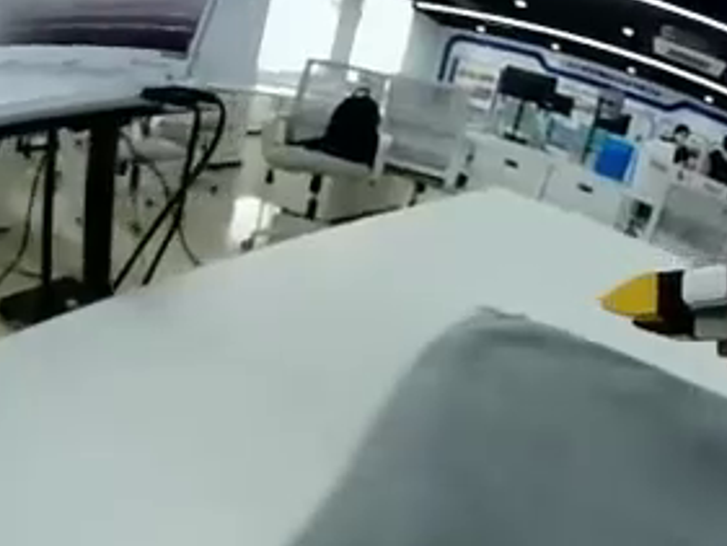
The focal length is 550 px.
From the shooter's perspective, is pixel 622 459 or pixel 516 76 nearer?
pixel 622 459

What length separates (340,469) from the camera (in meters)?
0.211

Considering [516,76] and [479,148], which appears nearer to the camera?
[479,148]

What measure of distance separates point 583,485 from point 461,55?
20.844 ft

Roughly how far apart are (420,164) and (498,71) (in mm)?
3641

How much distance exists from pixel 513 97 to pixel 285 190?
11.172ft

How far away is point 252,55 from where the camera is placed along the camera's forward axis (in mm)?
4236

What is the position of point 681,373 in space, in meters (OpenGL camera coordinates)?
(0.263, -0.076, -0.393)

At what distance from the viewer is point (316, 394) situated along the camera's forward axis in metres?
0.260

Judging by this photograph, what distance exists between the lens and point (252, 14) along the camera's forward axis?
13.344 feet

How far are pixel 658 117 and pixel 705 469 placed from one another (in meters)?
6.439

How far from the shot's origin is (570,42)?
5.597m

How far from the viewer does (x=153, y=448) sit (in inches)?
7.79

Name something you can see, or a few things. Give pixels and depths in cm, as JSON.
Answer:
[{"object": "grey towel", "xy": [611, 524], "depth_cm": 20.5}, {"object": "white table", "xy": [42, 472], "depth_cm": 16.8}]

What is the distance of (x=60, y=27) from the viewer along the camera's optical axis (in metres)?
0.409

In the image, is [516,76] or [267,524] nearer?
[267,524]

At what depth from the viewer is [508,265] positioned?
559 millimetres

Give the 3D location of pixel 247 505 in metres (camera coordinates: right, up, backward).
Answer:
(-0.043, -0.082, -0.180)
